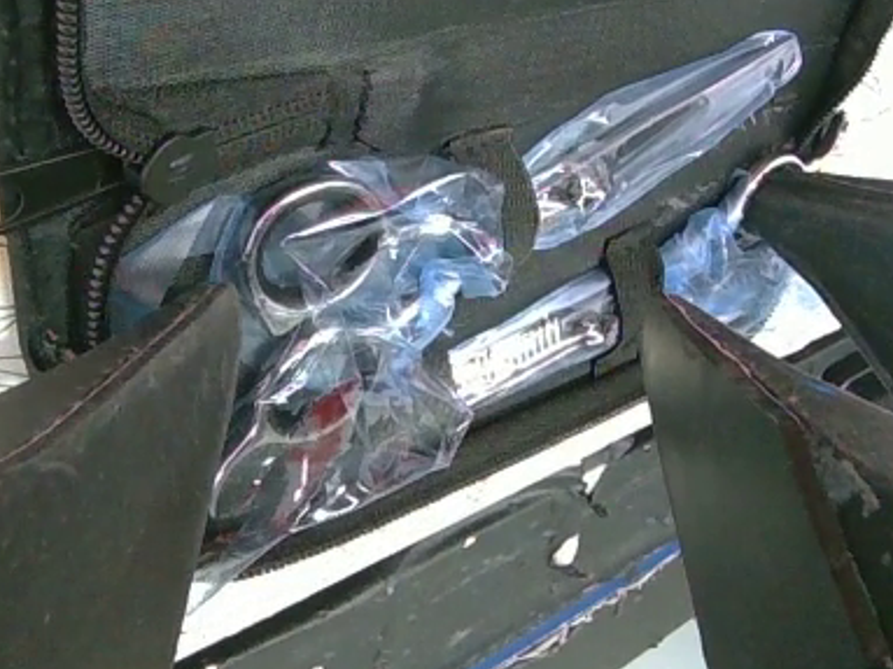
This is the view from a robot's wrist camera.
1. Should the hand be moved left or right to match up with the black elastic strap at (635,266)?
From what I can see, right.
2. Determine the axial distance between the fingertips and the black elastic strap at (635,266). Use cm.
Estimated 4.6 centimetres.
